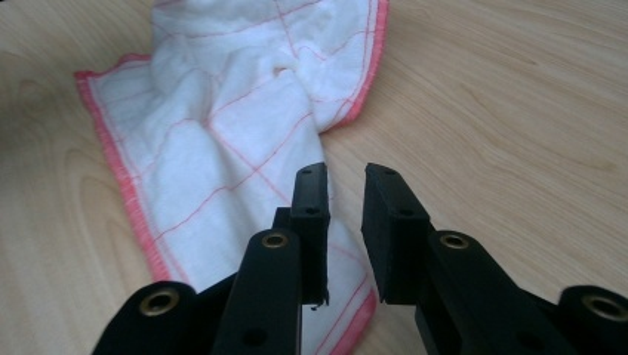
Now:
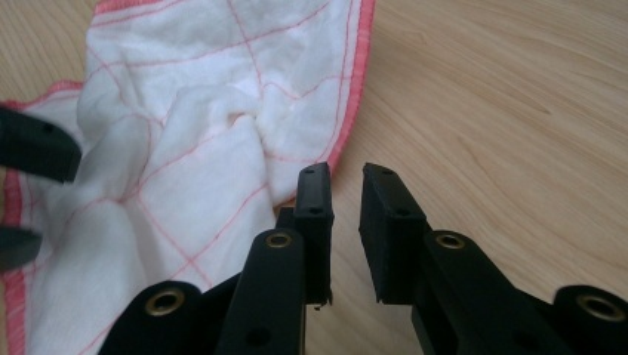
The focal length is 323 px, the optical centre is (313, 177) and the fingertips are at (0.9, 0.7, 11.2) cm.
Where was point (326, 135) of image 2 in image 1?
[355, 80]
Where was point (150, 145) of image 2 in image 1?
[212, 93]
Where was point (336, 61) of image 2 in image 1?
[362, 20]
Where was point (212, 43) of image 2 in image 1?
[252, 18]
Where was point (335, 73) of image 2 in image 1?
[361, 29]
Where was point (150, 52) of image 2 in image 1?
[202, 26]
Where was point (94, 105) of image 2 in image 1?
[166, 63]
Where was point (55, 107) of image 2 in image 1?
[127, 73]
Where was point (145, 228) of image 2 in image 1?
[220, 145]
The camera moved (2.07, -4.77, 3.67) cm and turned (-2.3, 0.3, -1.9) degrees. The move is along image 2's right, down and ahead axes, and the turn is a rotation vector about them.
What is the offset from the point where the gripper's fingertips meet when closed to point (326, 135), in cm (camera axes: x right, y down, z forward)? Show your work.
Match in image 1: (355, 80)
Lens distortion: small
Corrected for the turn = (355, 80) rotated by (2.3, -0.3, 1.9) degrees = (357, 67)
Disparity in y = 67 - 135 = -68 px
Pixels from centre = 67 - 177 = -110 px
Depth = (focal length * move down - pixels from centre * move ahead) / disparity = (323 * (-4.77) - (-110) * 3.67) / (-68) = (-1540.71 - (-403.7)) / (-68) = -1137.01 / (-68) = 16.7 cm
Right of the camera = (x - centre x) * depth / focal length = (326 - 313) * 16.7 / 323 = 0.7 cm
Down from the camera = (y - centre y) * depth / focal length = (135 - 177) * 16.7 / 323 = -2.2 cm
From the fingertips = (right, down, depth) - fingertips = (0.7, -2.2, 16.7) - (0.9, 0.7, 11.2) = (-0.2, -2.9, 5.5) cm
If I closed now, would that point be between the fingertips? no
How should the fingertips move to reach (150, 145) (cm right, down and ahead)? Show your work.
Match in image 1: (212, 93)
Lens distortion: small
Corrected for the turn = (212, 93) rotated by (2.3, -0.3, 1.9) degrees = (212, 75)
Disparity in y = 75 - 145 = -70 px
Pixels from centre = 75 - 177 = -102 px
Depth = (focal length * move down - pixels from centre * move ahead) / disparity = (323 * (-4.77) - (-102) * 3.67) / (-70) = (-1540.71 - (-374.34)) / (-70) = -1166.37 / (-70) = 16.7 cm
Right of the camera = (x - centre x) * depth / focal length = (150 - 313) * 16.7 / 323 = -8.4 cm
Down from the camera = (y - centre y) * depth / focal length = (145 - 177) * 16.7 / 323 = -1.7 cm
From the fingertips = (right, down, depth) - fingertips = (-8.4, -1.7, 16.7) - (0.9, 0.7, 11.2) = (-9.3, -2.4, 5.5) cm
If I closed now, would that point be between the fingertips? no
